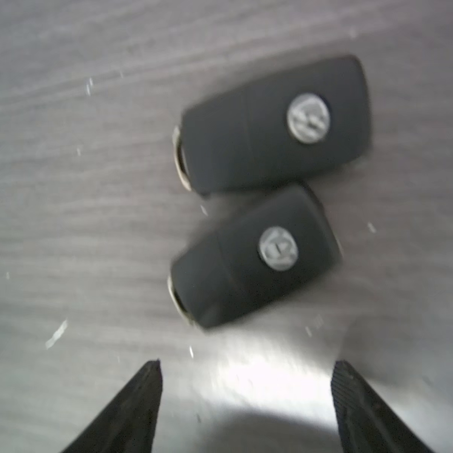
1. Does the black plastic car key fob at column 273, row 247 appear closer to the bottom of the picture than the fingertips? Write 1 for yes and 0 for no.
0
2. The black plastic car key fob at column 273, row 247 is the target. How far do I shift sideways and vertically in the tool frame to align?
Right: 0.6 cm, up: 4.4 cm
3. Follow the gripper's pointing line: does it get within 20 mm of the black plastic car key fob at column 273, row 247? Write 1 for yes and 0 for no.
0
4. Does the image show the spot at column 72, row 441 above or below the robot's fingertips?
Below
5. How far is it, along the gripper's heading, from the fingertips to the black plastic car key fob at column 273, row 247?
Approx. 1.1 cm
